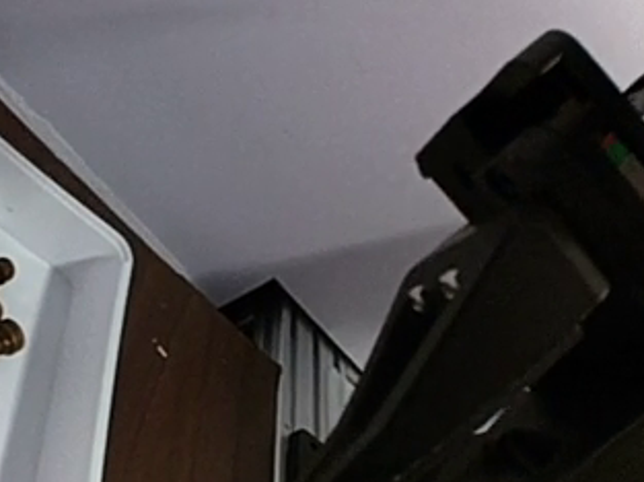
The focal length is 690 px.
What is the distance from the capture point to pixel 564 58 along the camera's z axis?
116mm

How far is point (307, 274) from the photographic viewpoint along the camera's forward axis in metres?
0.531

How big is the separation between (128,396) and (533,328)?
27.7 cm

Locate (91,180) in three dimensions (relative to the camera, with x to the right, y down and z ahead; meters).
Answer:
(-0.159, -0.042, 0.459)

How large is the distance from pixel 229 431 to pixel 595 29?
1.118ft

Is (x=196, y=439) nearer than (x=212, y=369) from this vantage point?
Yes

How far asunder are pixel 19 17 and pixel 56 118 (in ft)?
0.245

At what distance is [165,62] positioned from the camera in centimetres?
42.1

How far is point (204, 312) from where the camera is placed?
17.45 inches

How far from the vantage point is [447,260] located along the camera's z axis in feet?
0.465

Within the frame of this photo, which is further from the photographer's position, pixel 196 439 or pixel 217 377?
pixel 217 377

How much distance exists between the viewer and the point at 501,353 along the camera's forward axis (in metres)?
0.108

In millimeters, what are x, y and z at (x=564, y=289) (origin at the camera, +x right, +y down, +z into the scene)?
(39, 8, 106)

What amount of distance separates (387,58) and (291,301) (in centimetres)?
21.6

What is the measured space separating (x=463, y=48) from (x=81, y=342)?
0.287 meters

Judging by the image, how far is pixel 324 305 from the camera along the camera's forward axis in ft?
1.812

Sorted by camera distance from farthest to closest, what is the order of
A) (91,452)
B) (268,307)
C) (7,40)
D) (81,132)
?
(268,307) > (81,132) > (7,40) > (91,452)

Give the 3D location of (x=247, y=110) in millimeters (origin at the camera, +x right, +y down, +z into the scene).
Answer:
(-48, -85, 444)

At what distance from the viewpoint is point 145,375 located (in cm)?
35.9

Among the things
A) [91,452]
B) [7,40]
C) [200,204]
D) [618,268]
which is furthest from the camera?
[200,204]

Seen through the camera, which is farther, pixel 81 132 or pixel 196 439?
pixel 81 132

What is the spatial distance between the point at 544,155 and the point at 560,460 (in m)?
0.053

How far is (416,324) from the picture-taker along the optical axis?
0.148 meters
